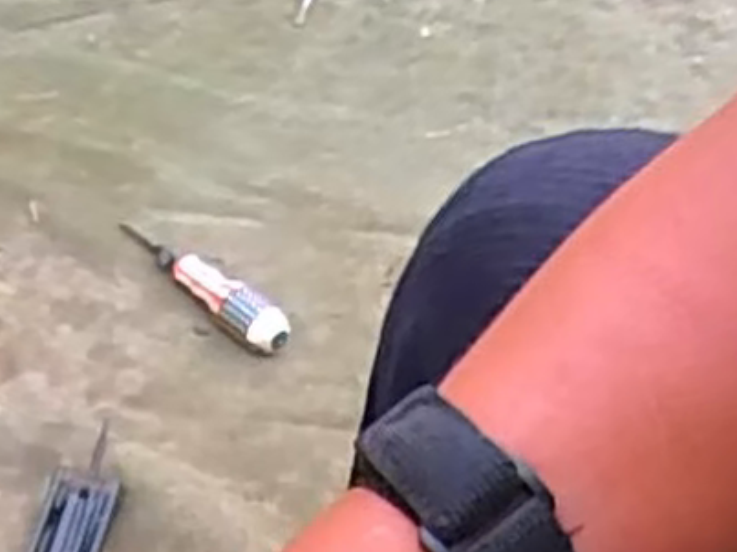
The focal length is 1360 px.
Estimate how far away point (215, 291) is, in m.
1.03
